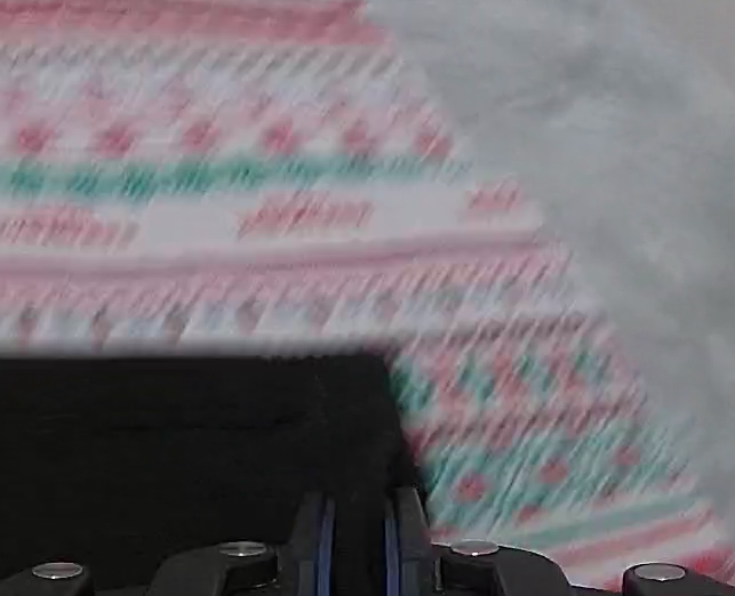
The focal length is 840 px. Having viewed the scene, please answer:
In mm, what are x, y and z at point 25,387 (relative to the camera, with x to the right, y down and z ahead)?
(-74, 19, 171)

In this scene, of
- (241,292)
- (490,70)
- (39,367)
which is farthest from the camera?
(490,70)

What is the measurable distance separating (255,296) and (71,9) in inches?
6.97

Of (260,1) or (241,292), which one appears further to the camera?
(260,1)

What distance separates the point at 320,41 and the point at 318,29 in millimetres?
13

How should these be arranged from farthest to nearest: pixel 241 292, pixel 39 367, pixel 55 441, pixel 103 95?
pixel 103 95
pixel 241 292
pixel 39 367
pixel 55 441

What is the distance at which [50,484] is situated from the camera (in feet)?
0.47

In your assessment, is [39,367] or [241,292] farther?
[241,292]

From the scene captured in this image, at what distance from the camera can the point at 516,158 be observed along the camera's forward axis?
0.999ft

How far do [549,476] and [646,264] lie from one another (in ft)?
0.34

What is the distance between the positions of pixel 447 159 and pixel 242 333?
4.69 inches

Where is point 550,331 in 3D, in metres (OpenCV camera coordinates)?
(0.052, 0.010, 0.236)

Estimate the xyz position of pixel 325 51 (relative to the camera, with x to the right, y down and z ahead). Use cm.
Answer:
(-1.7, -10.1, 33.5)

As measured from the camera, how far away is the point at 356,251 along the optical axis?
243 millimetres

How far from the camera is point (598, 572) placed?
17.9 cm

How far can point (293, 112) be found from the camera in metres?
0.29

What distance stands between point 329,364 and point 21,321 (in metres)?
0.08

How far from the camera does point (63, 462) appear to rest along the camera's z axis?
147 millimetres

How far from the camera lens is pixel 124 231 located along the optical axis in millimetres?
225

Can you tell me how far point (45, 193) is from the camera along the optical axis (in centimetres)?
22.8

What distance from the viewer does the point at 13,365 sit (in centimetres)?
17.8

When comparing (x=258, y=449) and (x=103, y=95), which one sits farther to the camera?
(x=103, y=95)

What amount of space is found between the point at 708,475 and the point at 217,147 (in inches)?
7.01
